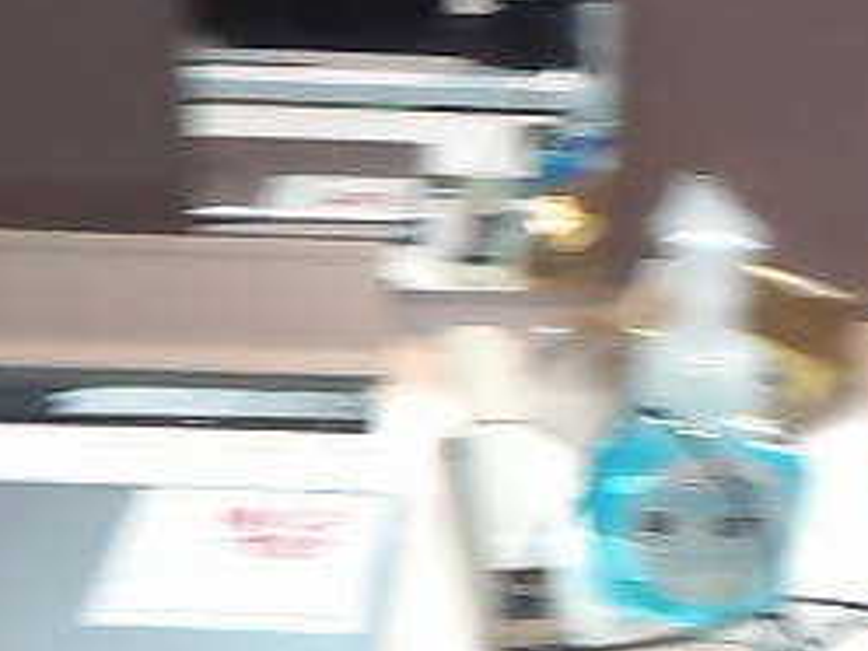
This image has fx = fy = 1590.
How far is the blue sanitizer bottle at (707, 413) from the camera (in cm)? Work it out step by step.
Real size ~ 15.3 cm
Opposite edges: (670, 621), (744, 211)
Apparent size = sqrt((744 - 670)**2 + (621 - 211)**2) = 417 px
Distance = focal length * real size / apparent size = 1590 * 15.3 / 417 = 58.3 cm
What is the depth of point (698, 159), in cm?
78.7
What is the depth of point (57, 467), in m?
0.662
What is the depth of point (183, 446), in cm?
68.5
